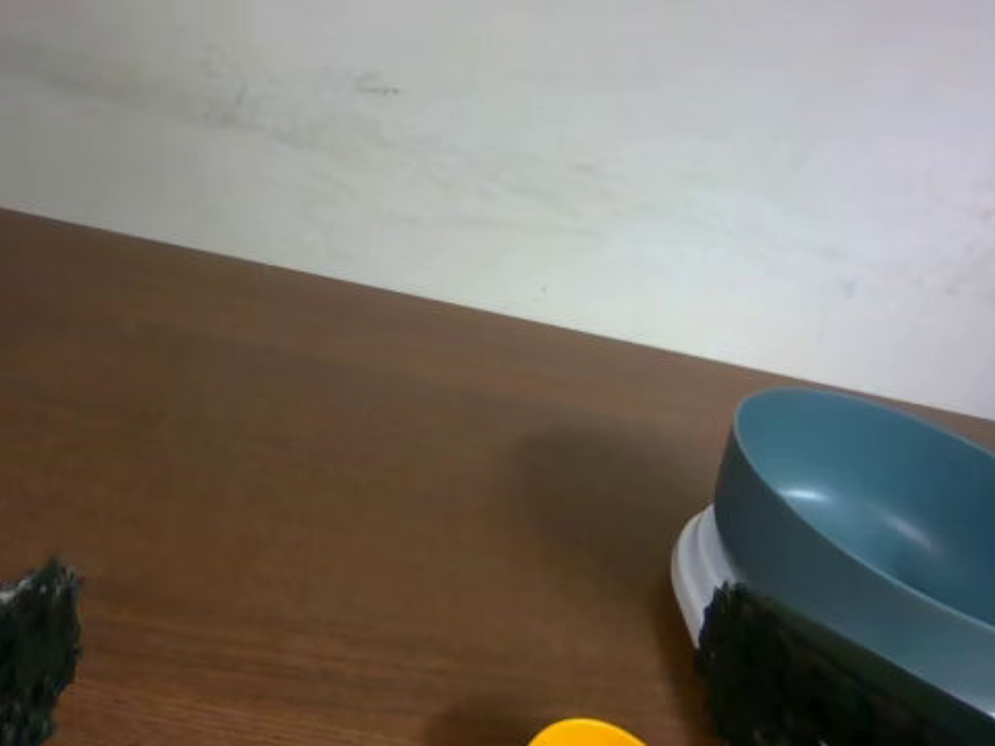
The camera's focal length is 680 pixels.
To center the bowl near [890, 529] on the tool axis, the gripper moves 26.7 centimeters to the right and 16.5 centimeters down.
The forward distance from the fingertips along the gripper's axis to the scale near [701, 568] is 18.5 centimeters.
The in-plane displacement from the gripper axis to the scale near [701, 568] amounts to 14.8 centimeters to the right and 16.0 centimeters down.
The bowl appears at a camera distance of 36.5 centimeters.
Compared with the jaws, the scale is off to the right.
